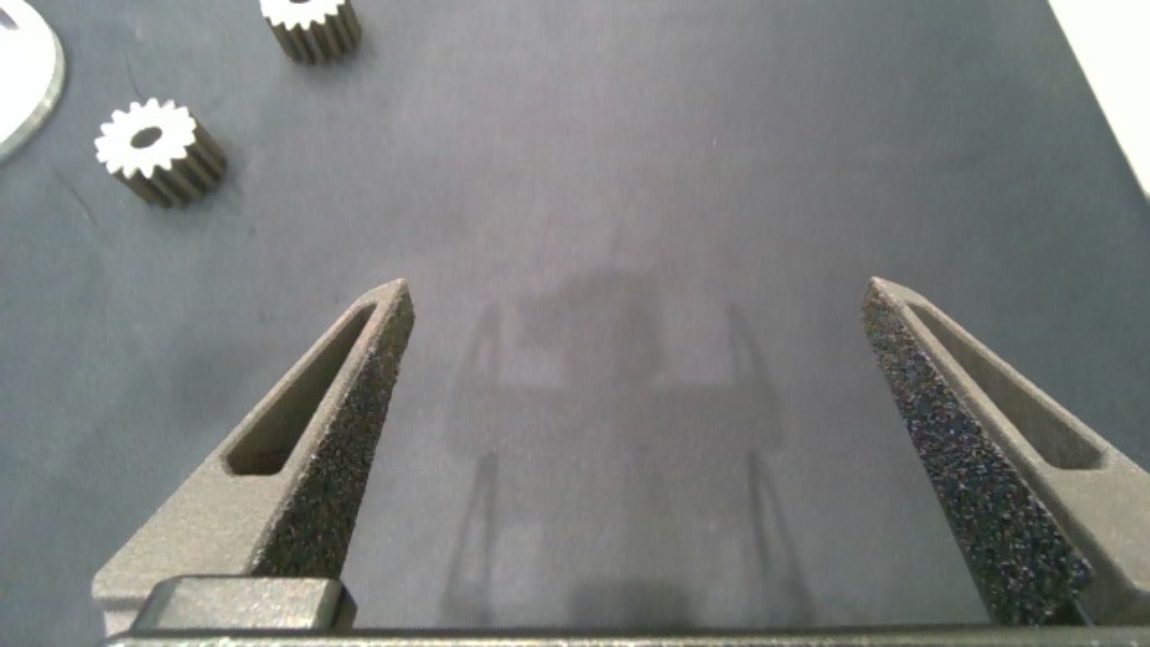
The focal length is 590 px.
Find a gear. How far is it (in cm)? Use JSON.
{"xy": [157, 150], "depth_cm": 25.3}
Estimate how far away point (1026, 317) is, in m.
0.253
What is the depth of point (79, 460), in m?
0.225
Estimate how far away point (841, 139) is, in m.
0.290
